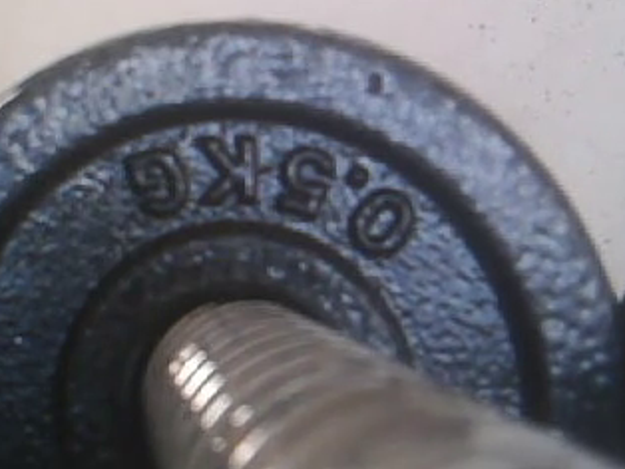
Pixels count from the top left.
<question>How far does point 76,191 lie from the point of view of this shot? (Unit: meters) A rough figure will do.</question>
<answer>0.09 m</answer>
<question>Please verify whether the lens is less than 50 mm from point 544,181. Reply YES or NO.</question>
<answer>NO</answer>
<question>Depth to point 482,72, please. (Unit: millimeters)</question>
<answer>254 mm</answer>
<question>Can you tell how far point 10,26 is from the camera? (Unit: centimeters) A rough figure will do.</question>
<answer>60 cm</answer>
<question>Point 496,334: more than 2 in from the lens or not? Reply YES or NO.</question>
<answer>YES</answer>
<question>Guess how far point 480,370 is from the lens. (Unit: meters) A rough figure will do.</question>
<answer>0.10 m</answer>
